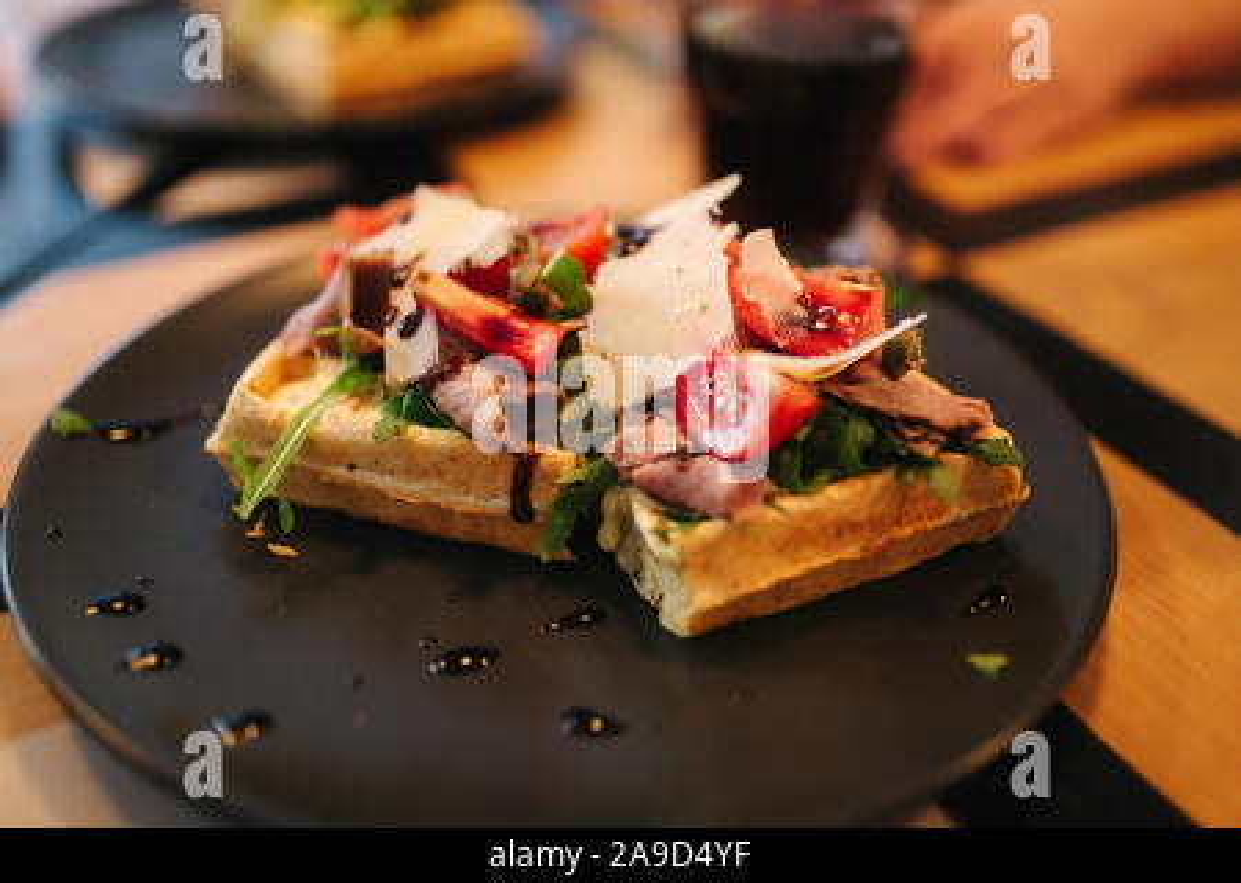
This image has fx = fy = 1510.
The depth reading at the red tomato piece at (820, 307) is 358 millimetres.
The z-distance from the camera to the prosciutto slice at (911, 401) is 341 millimetres.
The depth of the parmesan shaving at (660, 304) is 355 millimetres.
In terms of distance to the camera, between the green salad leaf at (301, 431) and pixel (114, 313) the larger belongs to pixel (114, 313).
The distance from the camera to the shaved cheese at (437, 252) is 373 millimetres.
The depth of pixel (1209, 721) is 324 millimetres.
